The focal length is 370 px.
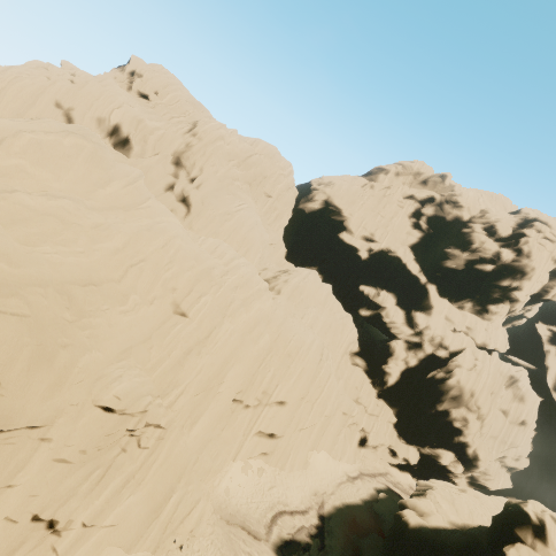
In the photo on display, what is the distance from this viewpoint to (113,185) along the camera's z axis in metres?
24.1

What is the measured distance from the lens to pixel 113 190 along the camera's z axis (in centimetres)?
2406

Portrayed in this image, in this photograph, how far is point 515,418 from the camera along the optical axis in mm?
45223

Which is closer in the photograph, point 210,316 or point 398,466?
point 210,316

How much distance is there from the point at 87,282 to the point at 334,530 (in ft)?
81.7

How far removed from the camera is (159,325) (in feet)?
79.5

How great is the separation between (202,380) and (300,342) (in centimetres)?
1136

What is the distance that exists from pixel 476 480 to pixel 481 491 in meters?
6.36

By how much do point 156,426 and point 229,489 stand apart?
8297 mm

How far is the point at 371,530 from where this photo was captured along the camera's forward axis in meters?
29.5

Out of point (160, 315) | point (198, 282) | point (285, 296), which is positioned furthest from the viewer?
point (285, 296)

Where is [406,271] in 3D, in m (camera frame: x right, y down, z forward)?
(17.70, -0.94, 49.13)

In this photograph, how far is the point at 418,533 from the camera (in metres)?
23.8

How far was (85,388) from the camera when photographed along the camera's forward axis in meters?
18.2

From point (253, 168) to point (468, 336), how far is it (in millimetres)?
34640

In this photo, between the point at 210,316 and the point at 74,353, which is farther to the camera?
the point at 210,316

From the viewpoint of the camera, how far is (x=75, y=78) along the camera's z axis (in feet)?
119

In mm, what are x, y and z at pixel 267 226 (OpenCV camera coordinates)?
(-1303, -7076, 49877)

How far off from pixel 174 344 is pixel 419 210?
150 ft

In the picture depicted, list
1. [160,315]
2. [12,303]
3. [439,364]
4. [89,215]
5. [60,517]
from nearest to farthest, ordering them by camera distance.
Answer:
[12,303]
[60,517]
[89,215]
[160,315]
[439,364]

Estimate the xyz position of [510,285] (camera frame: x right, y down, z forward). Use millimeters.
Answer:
(30049, 935, 45068)

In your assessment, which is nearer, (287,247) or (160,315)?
(160,315)

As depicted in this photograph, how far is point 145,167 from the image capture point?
37.4m
